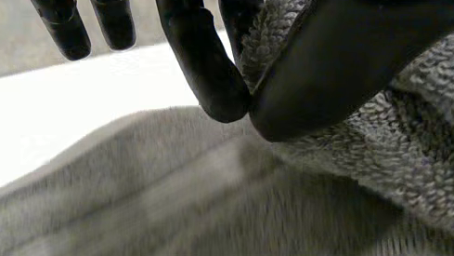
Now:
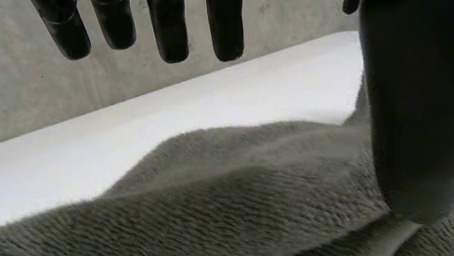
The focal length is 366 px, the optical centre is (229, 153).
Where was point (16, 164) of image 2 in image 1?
[15, 97]
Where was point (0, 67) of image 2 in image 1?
out of view
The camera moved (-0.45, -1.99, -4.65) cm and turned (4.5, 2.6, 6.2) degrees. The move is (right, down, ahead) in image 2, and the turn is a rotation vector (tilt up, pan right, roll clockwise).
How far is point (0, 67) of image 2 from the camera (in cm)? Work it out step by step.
Same point in image 1: out of view, so can't triangulate
Estimated depth ≈ 60.9 cm
